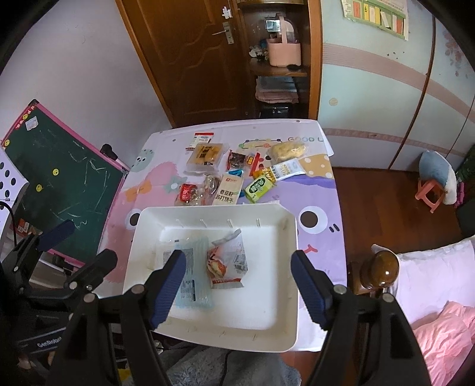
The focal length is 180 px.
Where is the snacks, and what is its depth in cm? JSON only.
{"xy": [226, 193], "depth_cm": 40.7}
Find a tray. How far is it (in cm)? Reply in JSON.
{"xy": [207, 212], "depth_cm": 34.5}
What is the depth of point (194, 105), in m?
1.47
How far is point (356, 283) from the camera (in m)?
0.43
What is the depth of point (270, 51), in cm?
69.7
